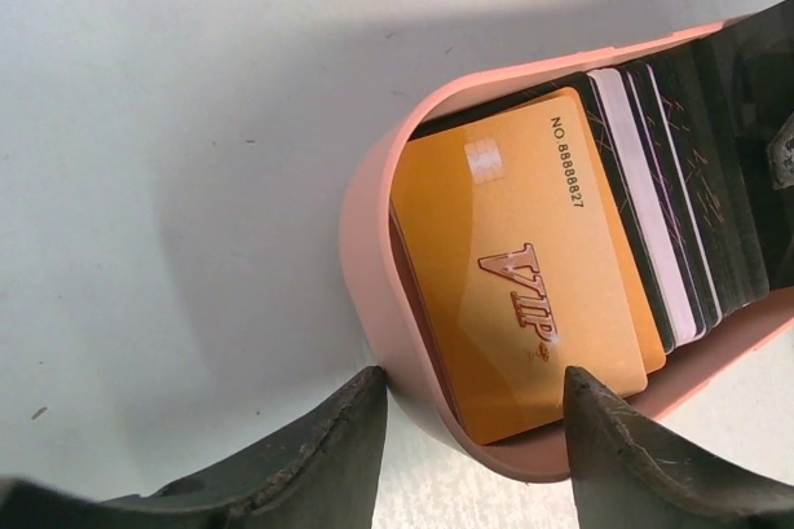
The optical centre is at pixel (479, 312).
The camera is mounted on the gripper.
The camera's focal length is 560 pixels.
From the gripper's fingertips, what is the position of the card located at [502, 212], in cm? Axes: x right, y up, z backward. [0.7, 4.4, 0.1]
